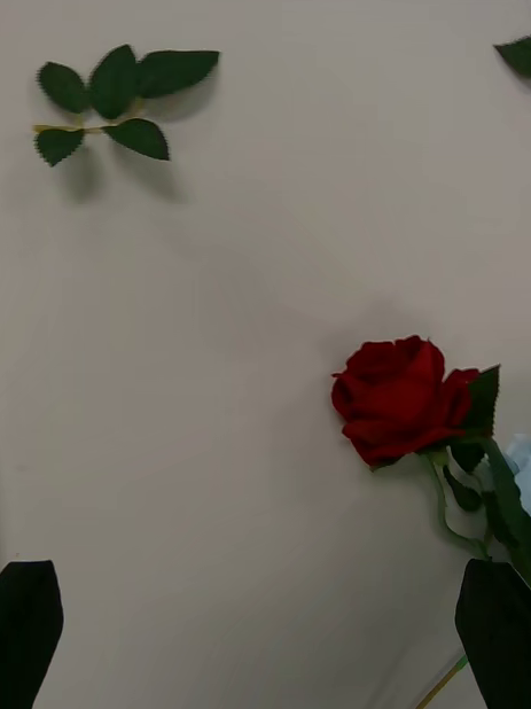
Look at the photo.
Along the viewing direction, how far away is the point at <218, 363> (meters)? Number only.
0.292

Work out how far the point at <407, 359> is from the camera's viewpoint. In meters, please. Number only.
0.261

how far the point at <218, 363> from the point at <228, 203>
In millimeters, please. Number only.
112

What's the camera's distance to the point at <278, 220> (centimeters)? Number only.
31.7

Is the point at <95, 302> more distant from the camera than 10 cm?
Yes

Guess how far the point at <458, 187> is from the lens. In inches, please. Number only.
14.0

